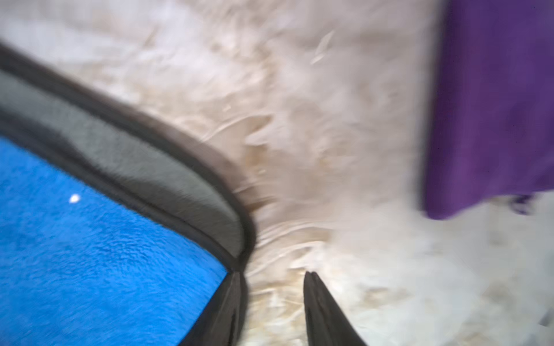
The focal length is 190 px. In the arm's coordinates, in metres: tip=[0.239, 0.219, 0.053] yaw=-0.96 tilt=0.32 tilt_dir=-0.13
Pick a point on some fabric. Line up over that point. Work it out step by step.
Fabric: pixel (491, 146)
Where the gripper would land: (261, 236)
Gap right in the image ≈ 0.183 m
Gap up in the image ≈ 0.056 m
Image right, in the arm's axes = (cos(yaw), sin(yaw)) = (cos(-0.96), sin(-0.96)) = (0.574, -0.819)
Image up, in the arm's axes = (-sin(yaw), cos(yaw)) = (0.819, 0.574)
Move = gap right × image right + gap up × image up = 0.183 × (0.574, -0.819) + 0.056 × (0.819, 0.574) = (0.151, -0.118) m
New position = tip + move = (0.239, 0.219) + (0.151, -0.118) = (0.390, 0.101) m
Length of the move = √(0.151² + (-0.118)²) = 0.192 m
Lined up before moving (within 0.02 m)? 0.192 ≥ 0.02, so no
